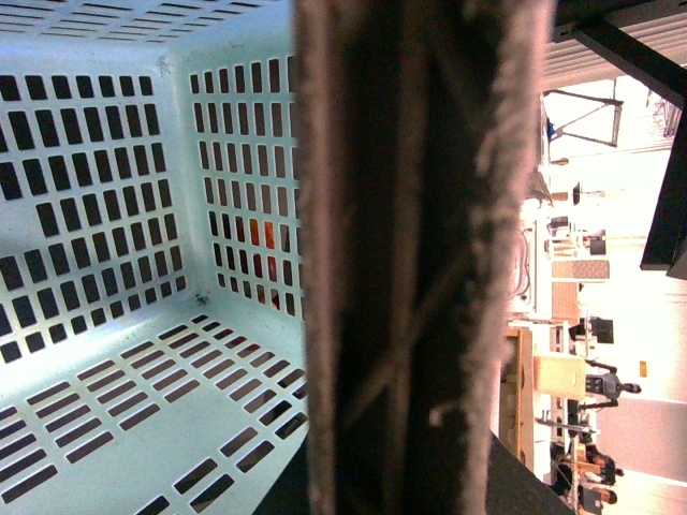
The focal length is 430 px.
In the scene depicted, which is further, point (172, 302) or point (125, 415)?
point (172, 302)

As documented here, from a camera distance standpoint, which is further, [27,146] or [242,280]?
[242,280]

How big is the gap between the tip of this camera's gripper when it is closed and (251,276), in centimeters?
24.6

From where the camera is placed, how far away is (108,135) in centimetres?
28.2

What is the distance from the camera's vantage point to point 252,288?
338 mm

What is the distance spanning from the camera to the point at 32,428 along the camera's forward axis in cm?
25.4

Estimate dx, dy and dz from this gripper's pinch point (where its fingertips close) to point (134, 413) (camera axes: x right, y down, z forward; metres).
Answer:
(-0.139, 0.073, 0.163)

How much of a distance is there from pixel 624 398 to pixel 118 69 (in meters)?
0.316

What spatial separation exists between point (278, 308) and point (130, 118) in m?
0.168

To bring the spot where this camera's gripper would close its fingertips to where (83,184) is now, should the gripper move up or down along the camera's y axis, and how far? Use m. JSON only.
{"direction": "up", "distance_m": 0.073}

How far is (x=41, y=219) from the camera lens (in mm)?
266

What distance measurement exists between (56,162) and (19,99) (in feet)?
0.127

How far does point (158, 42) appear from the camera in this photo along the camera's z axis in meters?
0.269

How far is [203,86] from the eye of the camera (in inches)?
11.49

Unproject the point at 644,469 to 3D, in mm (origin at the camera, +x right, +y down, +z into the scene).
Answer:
(47, 32, 66)

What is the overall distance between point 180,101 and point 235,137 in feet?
0.175

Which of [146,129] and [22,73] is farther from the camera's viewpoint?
[146,129]

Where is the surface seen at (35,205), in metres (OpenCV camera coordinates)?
(-0.190, -0.035, 0.262)

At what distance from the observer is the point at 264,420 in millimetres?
265

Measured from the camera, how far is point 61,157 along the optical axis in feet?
0.871

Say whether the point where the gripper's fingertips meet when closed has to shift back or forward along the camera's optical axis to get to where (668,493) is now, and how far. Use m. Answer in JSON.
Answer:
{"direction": "back", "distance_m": 0.039}

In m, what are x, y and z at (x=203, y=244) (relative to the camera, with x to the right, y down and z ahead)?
(-0.113, -0.015, 0.348)

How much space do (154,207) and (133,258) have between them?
40 millimetres

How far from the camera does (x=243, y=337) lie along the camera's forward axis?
0.333 m

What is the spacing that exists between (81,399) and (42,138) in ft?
0.542
